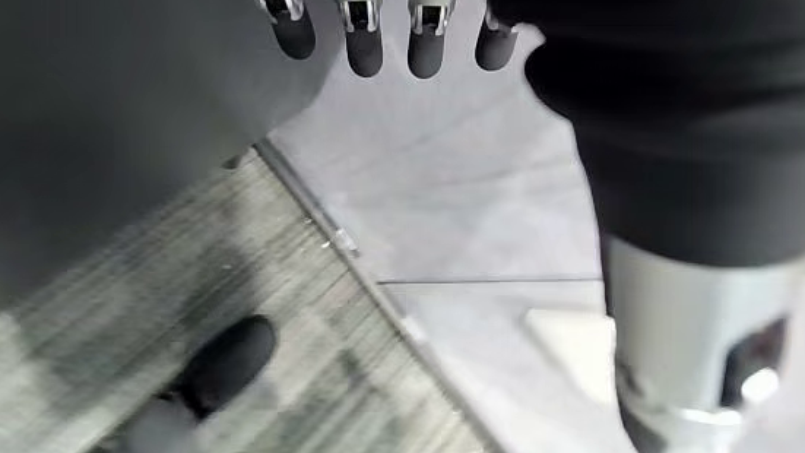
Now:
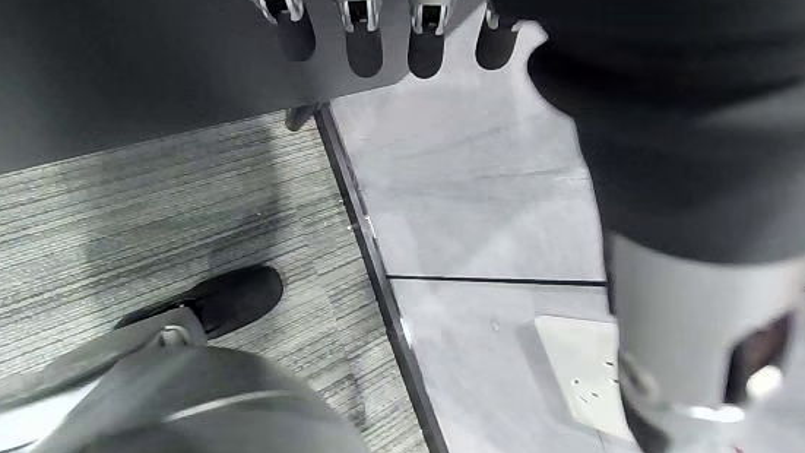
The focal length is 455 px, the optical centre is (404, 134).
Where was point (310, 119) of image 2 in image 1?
[248, 151]
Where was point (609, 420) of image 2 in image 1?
hidden
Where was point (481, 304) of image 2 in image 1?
[473, 300]
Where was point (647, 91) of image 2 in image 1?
on the gripper
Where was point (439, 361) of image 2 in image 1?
[452, 350]
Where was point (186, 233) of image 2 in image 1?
[157, 315]
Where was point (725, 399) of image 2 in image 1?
on the gripper
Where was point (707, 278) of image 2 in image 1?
on the gripper
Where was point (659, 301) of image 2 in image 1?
on the gripper
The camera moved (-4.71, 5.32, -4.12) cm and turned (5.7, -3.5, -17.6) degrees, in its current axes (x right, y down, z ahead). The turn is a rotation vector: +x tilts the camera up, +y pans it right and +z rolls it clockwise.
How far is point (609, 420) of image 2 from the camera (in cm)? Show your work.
Same point in image 1: hidden, so can't triangulate
Depth ≈ 37.4 cm
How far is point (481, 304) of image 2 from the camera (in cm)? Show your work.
Same point in image 1: (473, 300)
Lens distortion: small
Corrected for the turn = (473, 300) rotated by (-5.7, 3.5, 17.6) degrees = (441, 373)
Shift in y = 373 − 304 = 69 px
Pixels from centre = 373 − 134 = 239 px
Depth = (focal length × move down − pixels from centre × move ahead) / shift = (455 × 5.32 − 239 × (-4.12)) / 69 = (2420.6 − (-984.68)) / 69 = 3405.28 / 69 = 49.4 cm
